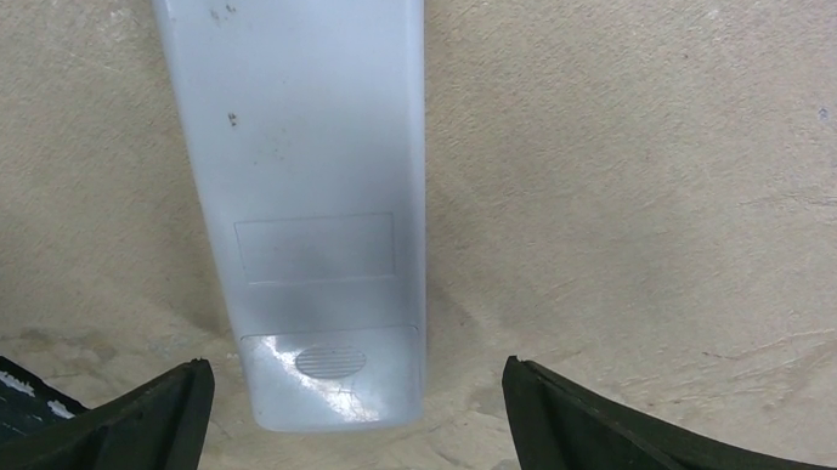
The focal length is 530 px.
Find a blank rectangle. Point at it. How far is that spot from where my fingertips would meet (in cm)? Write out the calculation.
Where the fingertips would meet: pixel (358, 361), depth ~ 14.8 cm
Blank rectangle: pixel (332, 248), depth ~ 13.0 cm
Forward = object depth - fingertip depth = 13.0 - 14.8 = -1.8 cm
Right of the fingertips ~ -0.6 cm
Down from the fingertips ~ -3.1 cm
Distance = sqrt(forward**2 + right**2 + down**2) = sqrt((-1.8)**2 + (-0.6)**2 + (-3.1)**2) = 3.6 cm
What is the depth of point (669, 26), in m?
0.122
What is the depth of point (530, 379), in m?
0.126
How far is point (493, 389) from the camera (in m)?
0.180
